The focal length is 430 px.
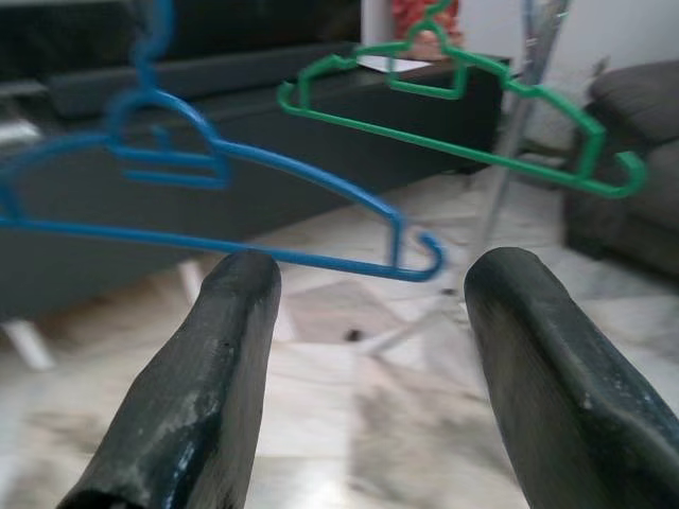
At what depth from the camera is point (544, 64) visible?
1.593 ft

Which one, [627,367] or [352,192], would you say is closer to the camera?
[627,367]

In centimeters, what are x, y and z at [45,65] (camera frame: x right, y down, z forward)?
(-61.8, -40.2, 86.9)

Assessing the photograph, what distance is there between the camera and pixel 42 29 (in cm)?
84.6

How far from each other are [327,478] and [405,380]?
0.270m

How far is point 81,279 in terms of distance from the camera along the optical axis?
0.838m

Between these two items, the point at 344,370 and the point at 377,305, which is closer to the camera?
the point at 344,370

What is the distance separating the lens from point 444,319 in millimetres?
1094

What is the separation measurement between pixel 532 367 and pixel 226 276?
0.058 metres

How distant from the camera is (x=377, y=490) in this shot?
2.485 feet

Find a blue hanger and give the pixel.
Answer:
(213, 202)

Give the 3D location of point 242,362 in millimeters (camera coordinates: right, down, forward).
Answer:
(-15, 16, 65)

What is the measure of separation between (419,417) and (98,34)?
1049mm

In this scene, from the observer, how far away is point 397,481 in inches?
30.28

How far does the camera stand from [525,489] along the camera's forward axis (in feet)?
0.240

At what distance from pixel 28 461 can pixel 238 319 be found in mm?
998

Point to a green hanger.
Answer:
[467,118]

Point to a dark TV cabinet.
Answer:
[281, 202]

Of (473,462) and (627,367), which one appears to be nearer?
(627,367)

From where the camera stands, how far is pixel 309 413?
87.3 centimetres
